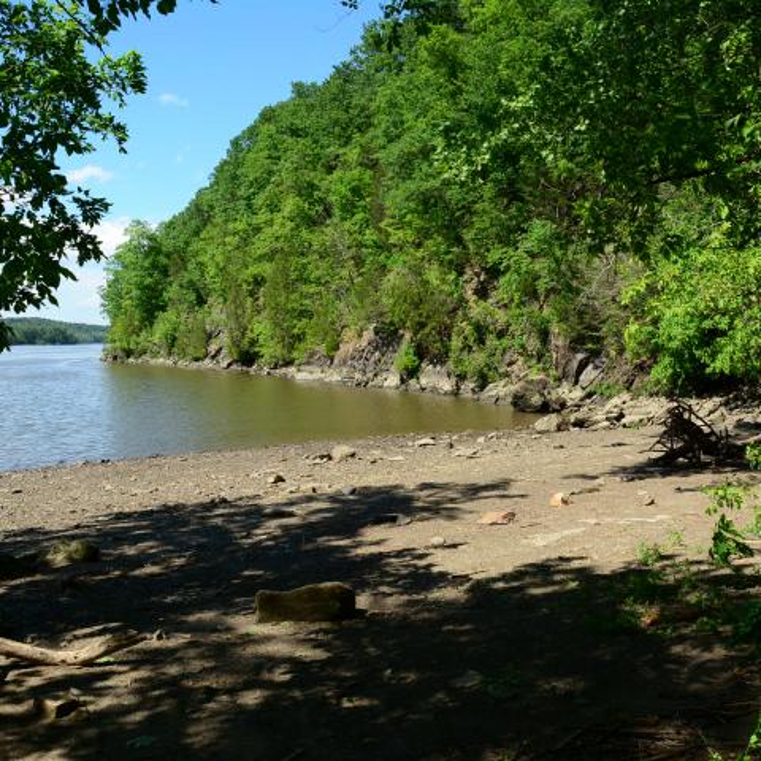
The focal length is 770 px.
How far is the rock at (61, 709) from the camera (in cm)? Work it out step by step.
Edges: (34, 707), (83, 705)
Real span ≈ 33.1 cm
Span in the image = sqrt((83 - 34)^2 + (707 - 705)^2) = 49 px
Distance = focal length * real span / span in the image = 770 * 33.1 / 49 = 520.1 cm
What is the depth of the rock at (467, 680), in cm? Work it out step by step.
Edges: (454, 688), (480, 673)
Real span ≈ 20.0 cm
Span in the image = sqrt((480 - 454)^2 + (688 - 673)^2) = 30 px
Distance = focal length * real span / span in the image = 770 * 20.0 / 30 = 513.3 cm
